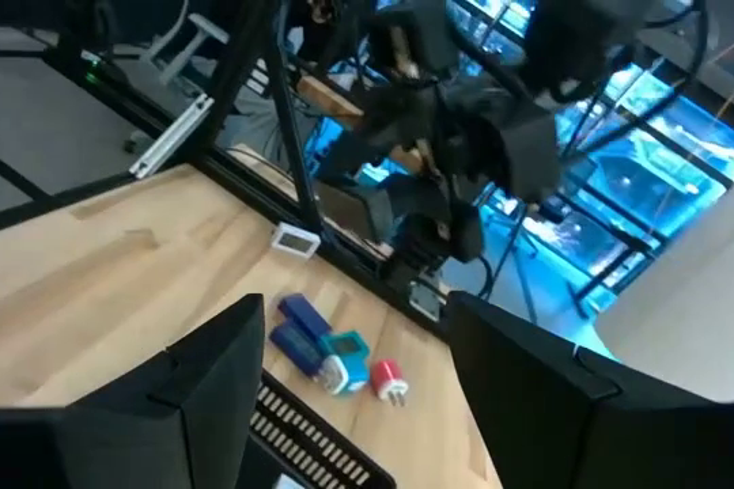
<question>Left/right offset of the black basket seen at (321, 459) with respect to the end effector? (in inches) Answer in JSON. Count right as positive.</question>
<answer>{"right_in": -0.5}</answer>
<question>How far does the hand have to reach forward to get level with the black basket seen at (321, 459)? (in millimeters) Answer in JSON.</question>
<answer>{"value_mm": 176}</answer>
